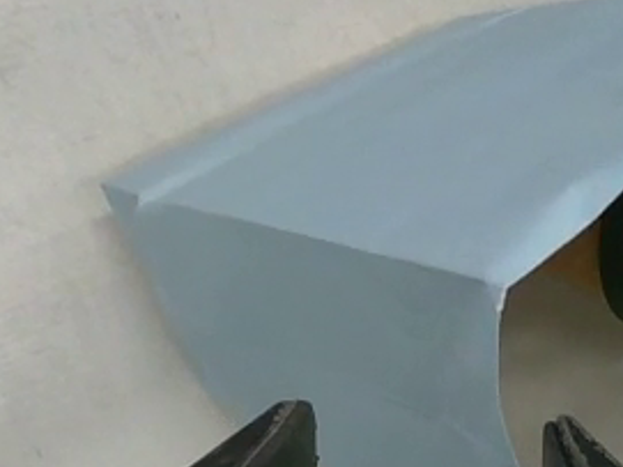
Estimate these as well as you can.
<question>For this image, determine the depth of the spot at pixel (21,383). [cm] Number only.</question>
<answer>42.0</answer>
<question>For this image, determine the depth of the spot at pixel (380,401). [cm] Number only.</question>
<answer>23.5</answer>
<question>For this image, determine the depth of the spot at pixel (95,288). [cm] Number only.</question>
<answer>43.9</answer>
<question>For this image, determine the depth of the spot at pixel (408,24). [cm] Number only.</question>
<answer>52.1</answer>
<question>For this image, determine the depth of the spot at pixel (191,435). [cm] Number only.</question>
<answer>43.5</answer>
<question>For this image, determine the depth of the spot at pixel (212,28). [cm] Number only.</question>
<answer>48.6</answer>
